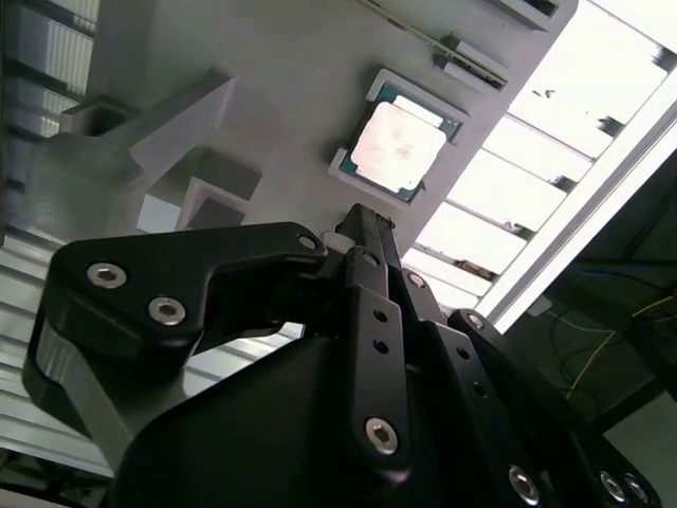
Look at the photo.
Which has the larger distance to the camera, point [157, 168] or point [43, 78]?

Point [43, 78].

Which one is more distant from the lens: the cpu seen at [400, 145] or point [622, 468]?

The cpu seen at [400, 145].

Distance of point [561, 37] from the lens?

Approx. 219 millimeters.

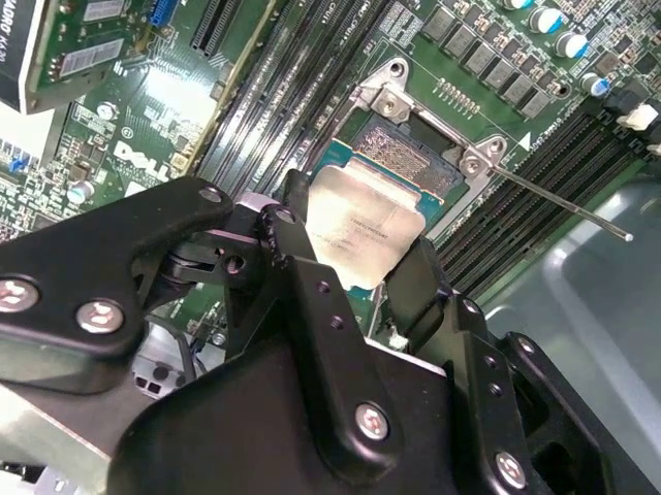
Which has the larger distance to the camera, point [573, 359] or the cpu seen at [362, 222]?

Point [573, 359].

Which one is more distant from the lens: point [566, 239] or point [649, 301]?

Point [566, 239].

Distance of point [136, 29] from the lens?

Approx. 141 millimeters.

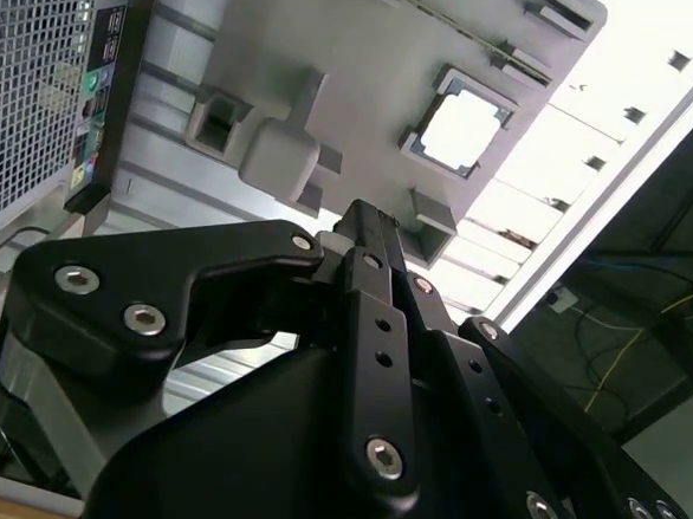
Which has the larger distance to the camera, point [330, 442] or the cpu seen at [464, 129]?

The cpu seen at [464, 129].

Which one is more distant from the lens: point [308, 168] or point [408, 188]?

Point [408, 188].

Distance of point [246, 255] from the lens?

Approx. 97 millimeters.

